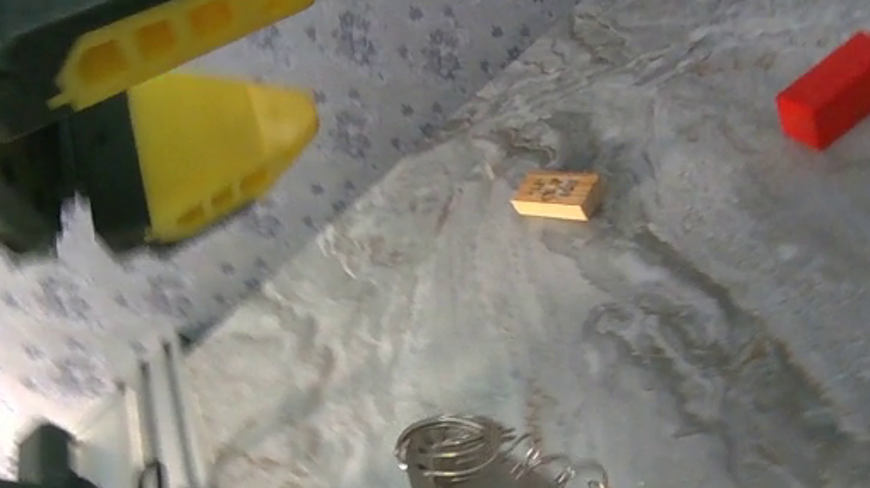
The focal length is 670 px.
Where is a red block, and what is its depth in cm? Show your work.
Pixel: (864, 72)
Opposite edges: (822, 62), (864, 116)
Size in the image = √((864 - 822)² + (116 - 62)²) = 68 px
Real size ≈ 3.8 cm
Distance from the camera = focal length · real size / size in the image = 670 · 3.8 / 68 = 37.4 cm
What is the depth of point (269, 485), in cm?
45.3
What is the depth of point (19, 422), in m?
0.624
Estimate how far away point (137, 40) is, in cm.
13.6
